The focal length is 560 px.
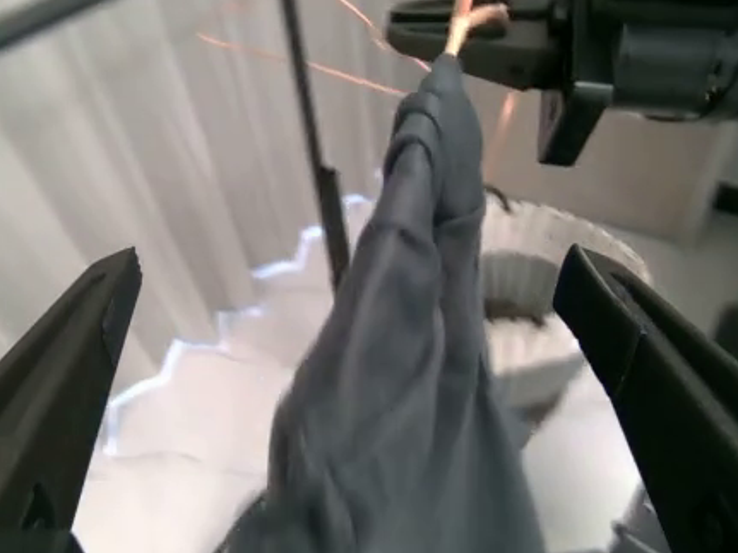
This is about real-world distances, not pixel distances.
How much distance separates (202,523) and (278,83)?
1.13m

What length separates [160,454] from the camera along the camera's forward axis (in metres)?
1.36

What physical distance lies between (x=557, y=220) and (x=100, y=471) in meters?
1.23

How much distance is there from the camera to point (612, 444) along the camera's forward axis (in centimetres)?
130.6

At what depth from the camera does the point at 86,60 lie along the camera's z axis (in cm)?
104.2

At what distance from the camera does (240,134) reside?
4.745 feet

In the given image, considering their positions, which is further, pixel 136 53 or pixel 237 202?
pixel 237 202

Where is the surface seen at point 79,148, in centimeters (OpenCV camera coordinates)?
(-60.1, -26.8, 109.8)

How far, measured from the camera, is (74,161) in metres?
1.10

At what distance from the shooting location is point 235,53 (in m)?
1.34

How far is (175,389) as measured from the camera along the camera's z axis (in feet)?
4.88

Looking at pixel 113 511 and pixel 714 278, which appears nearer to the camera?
pixel 113 511

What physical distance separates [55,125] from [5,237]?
24.4cm

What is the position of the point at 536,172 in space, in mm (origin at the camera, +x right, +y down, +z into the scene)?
(537, -337, 1874)

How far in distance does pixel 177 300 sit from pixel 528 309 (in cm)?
90.6

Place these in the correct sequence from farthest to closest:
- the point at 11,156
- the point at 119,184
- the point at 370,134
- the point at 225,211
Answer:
the point at 370,134
the point at 225,211
the point at 119,184
the point at 11,156

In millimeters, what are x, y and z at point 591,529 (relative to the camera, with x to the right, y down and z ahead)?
(450, 517, 1182)

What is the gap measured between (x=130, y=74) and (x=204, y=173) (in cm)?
32.0

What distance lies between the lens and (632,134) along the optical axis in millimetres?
1648

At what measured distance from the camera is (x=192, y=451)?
4.464 ft

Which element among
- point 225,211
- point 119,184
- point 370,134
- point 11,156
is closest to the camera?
point 11,156

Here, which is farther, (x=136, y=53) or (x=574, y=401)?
(x=574, y=401)

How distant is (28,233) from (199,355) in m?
0.63
